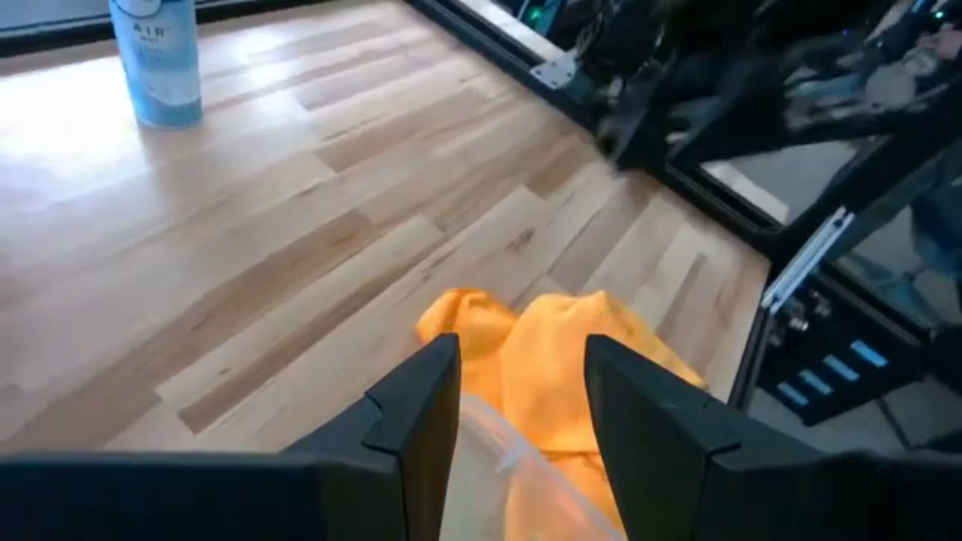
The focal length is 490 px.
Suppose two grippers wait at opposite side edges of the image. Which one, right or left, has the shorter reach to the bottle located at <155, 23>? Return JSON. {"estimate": "left"}
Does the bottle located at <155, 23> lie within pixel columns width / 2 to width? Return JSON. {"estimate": "no"}
